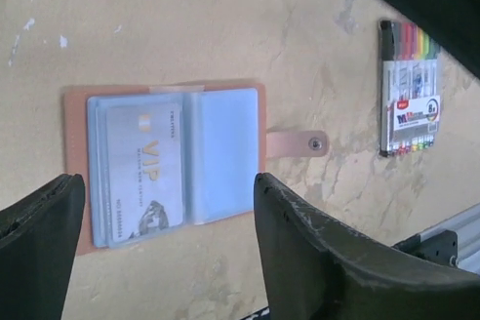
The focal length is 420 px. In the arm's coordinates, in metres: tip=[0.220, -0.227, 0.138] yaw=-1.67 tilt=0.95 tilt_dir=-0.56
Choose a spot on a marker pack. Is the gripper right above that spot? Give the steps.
Marker pack: pixel (409, 49)
Where the gripper would land: (63, 150)
Error right in the picture ~ 0.351 m
Error up in the picture ~ 0.088 m
Picture right, in the arm's axes = (cos(yaw), sin(yaw)) = (cos(-1.67), sin(-1.67)) = (-0.099, -0.995)
Picture up, in the arm's axes = (-sin(yaw), cos(yaw)) = (0.995, -0.099)
Move = error right * picture right + error up * picture up = 0.351 * (-0.099, -0.995) + 0.088 * (0.995, -0.099) = (0.053, -0.358) m
Target = tip + move = (0.220, -0.227) + (0.053, -0.358) = (0.273, -0.585) m
Distance to move = sqrt(0.053**2 + (-0.358)**2) = 0.362 m
Lined up (within 0.02 m)? 0.362 >= 0.02, so no
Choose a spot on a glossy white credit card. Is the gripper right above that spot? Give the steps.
Glossy white credit card: pixel (144, 159)
Where the gripper would land: (63, 150)
Error right in the picture ~ 0.051 m
Error up in the picture ~ -0.008 m
Picture right, in the arm's axes = (cos(yaw), sin(yaw)) = (cos(-1.67), sin(-1.67)) = (-0.099, -0.995)
Picture up, in the arm's axes = (-sin(yaw), cos(yaw)) = (0.995, -0.099)
Move = error right * picture right + error up * picture up = 0.051 * (-0.099, -0.995) + (-0.008) * (0.995, -0.099) = (-0.013, -0.050) m
Target = tip + move = (0.220, -0.227) + (-0.013, -0.050) = (0.207, -0.277) m
Distance to move = sqrt((-0.013)**2 + (-0.050)**2) = 0.052 m
Lined up (within 0.02 m)? 0.052 >= 0.02, so no
